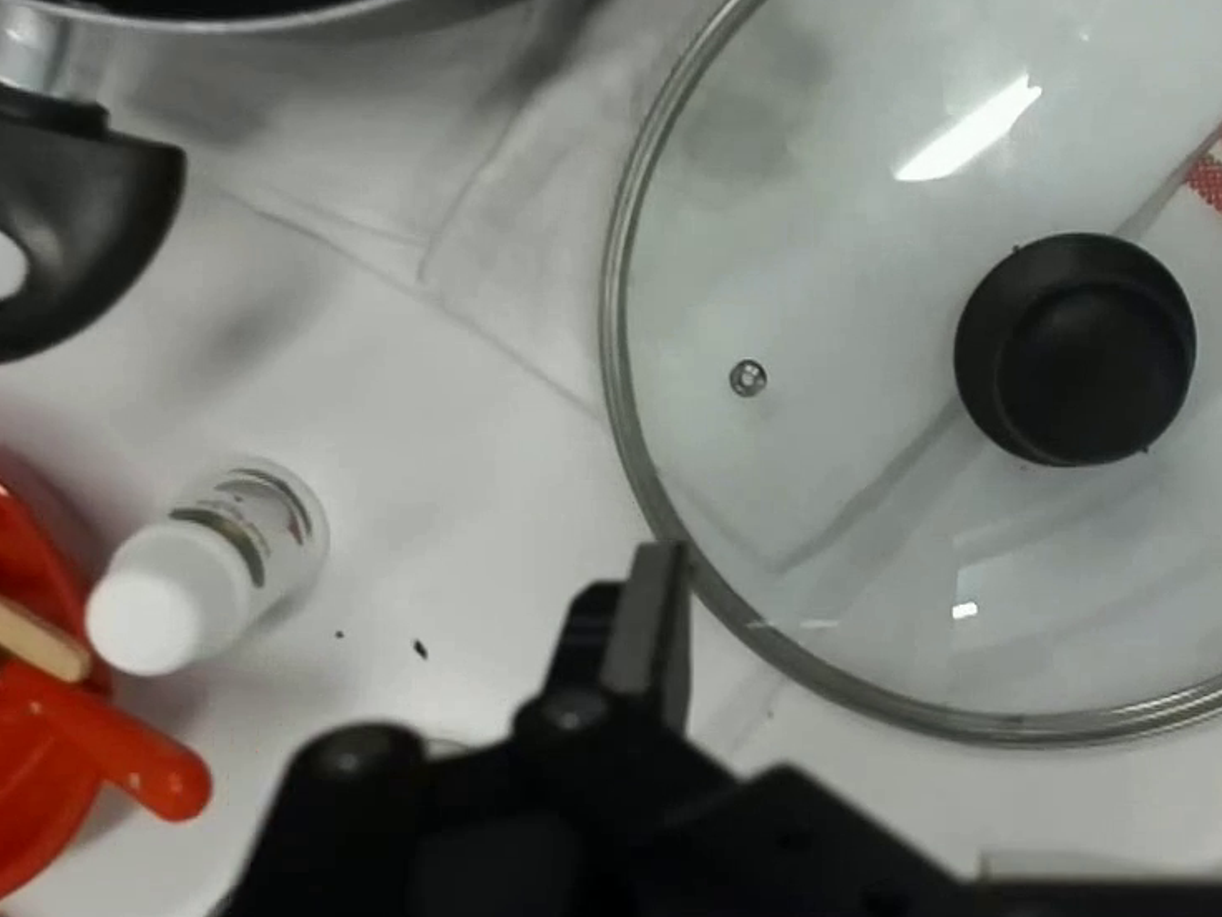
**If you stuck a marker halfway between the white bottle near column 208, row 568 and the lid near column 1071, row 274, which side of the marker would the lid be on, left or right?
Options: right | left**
right

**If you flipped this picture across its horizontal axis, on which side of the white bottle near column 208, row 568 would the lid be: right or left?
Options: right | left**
right

